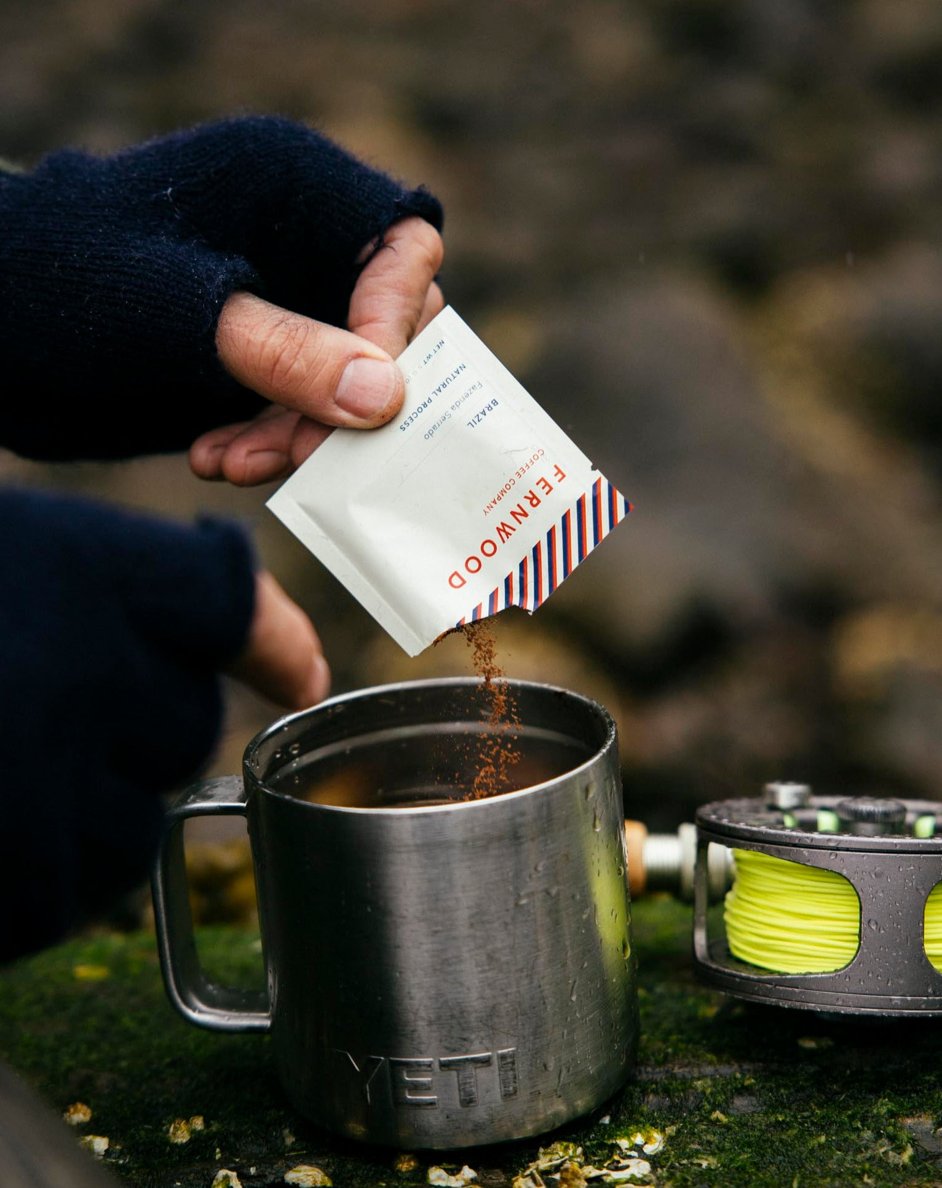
Camera distance of the white coffee packet? Round it. Answer: 45 cm
Width of the white coffee packet please. Round it. Answer: 7 cm
Any idea how wide the stainless steel mug is? Round it. Answer: 12 cm
